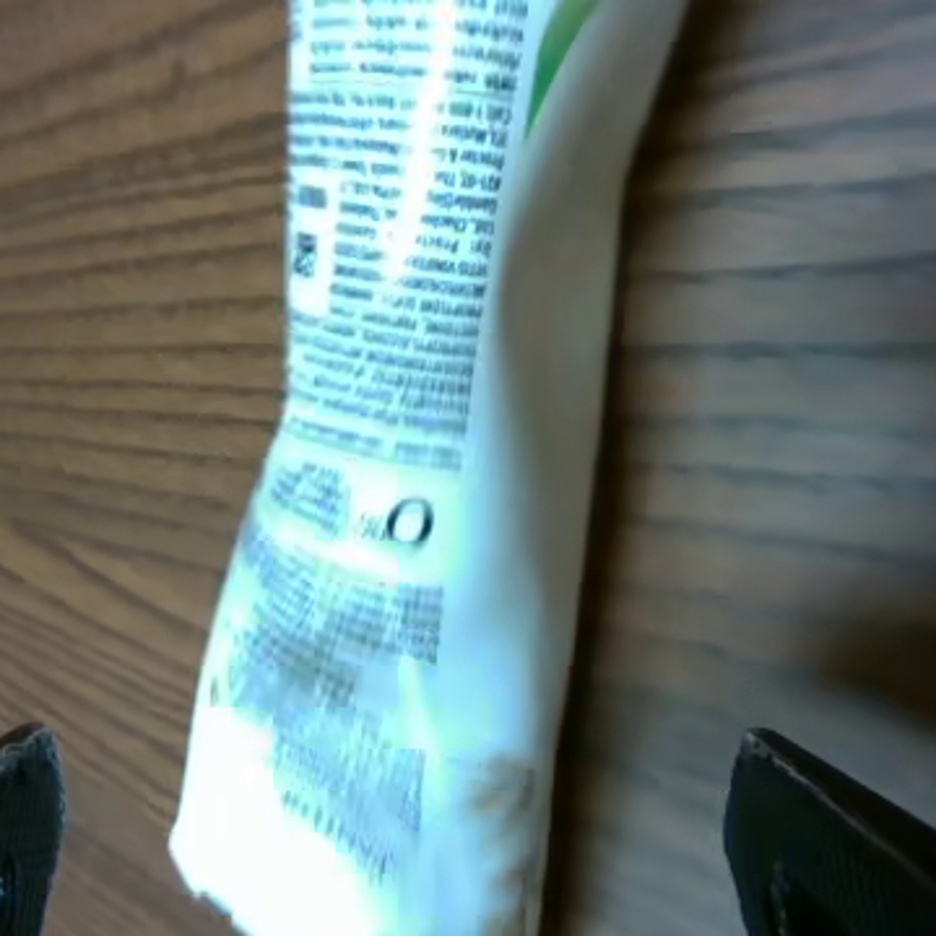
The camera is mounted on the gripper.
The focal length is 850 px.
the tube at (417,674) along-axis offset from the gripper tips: 0.8 in
